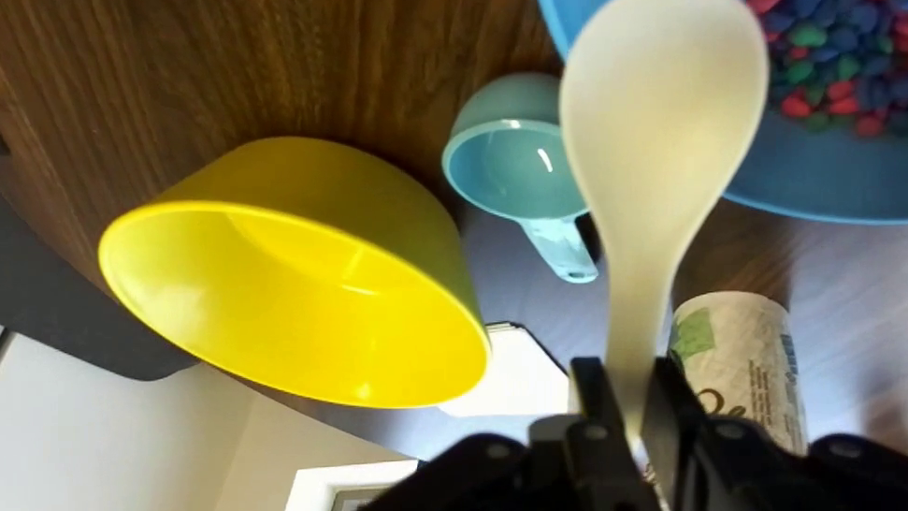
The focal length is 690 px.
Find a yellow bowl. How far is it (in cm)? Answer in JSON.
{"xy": [295, 305], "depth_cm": 39.1}
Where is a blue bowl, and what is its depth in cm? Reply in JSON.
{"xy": [903, 184], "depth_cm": 18.9}
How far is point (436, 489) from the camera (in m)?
0.109
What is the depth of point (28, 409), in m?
1.553
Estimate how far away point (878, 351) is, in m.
0.378
